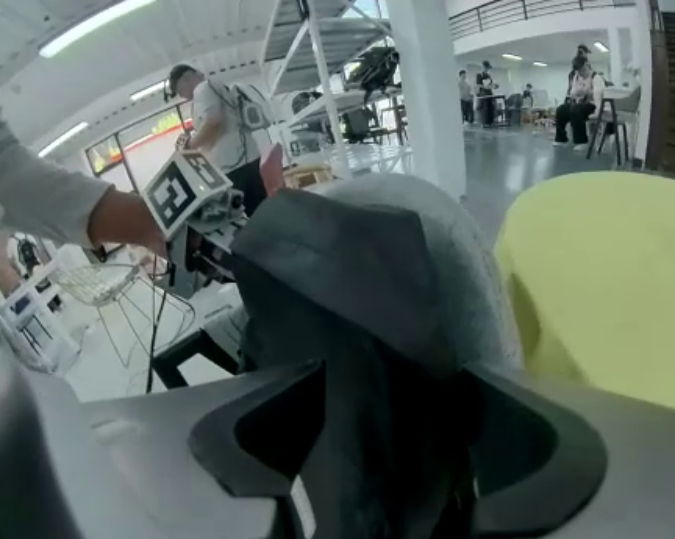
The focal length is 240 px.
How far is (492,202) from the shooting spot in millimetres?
1216

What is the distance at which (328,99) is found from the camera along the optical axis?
1042 mm

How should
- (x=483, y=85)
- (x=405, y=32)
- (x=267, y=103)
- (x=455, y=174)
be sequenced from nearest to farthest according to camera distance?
(x=405, y=32) → (x=455, y=174) → (x=267, y=103) → (x=483, y=85)

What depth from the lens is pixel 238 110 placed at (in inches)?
53.89

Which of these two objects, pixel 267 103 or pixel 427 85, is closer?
pixel 427 85

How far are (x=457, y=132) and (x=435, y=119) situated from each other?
177 mm

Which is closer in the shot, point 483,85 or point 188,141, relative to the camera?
point 188,141

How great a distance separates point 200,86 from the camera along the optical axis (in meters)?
1.17

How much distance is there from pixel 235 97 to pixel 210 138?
1.091 feet

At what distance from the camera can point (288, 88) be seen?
213.1 cm

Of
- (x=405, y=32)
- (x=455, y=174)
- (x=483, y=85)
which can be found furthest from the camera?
(x=483, y=85)

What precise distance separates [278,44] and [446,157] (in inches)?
79.85

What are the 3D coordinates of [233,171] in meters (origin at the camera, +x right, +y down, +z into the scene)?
(-0.710, -0.633, 1.483)

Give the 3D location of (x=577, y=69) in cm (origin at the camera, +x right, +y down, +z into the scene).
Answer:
(264.7, -231.7, 125.4)

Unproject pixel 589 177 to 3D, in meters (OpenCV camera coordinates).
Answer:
(0.420, -0.151, 0.239)

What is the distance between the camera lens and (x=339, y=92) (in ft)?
3.44

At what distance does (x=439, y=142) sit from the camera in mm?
1101

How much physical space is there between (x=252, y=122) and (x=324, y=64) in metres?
0.72

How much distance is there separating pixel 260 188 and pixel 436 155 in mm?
1216

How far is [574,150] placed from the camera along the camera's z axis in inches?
65.68

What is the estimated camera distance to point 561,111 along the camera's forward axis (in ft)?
5.56

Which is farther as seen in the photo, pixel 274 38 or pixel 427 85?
pixel 274 38

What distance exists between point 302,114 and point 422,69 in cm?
92.2
